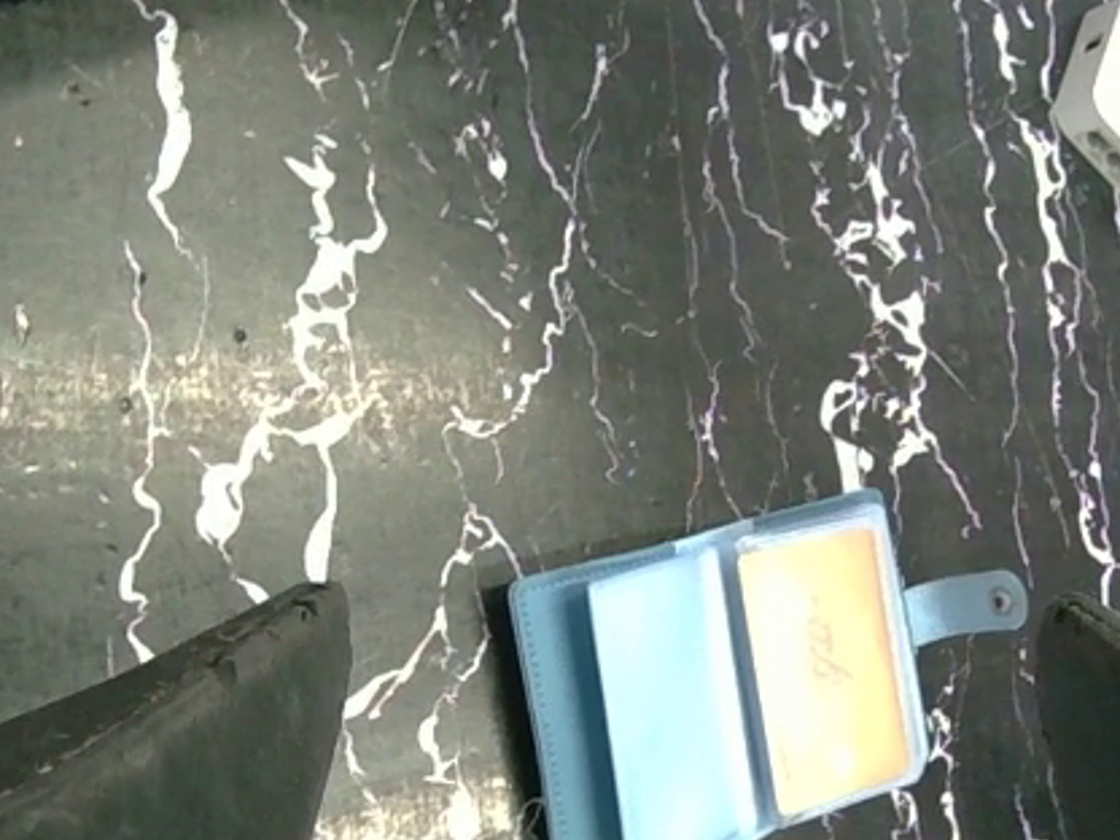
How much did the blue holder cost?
Can't tell from the photo.
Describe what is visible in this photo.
A light blue card holder with an orange-yellow card inside lies on a dark surface with white, marble-like veins. Two dark gripper fingers show at the lower left and lower right. Part of a white object is visible at the top right edge.
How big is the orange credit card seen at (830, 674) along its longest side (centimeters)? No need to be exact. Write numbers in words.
nine centimetres
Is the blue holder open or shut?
It is lying open.
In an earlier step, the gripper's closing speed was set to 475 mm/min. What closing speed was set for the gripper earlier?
475 mm/min
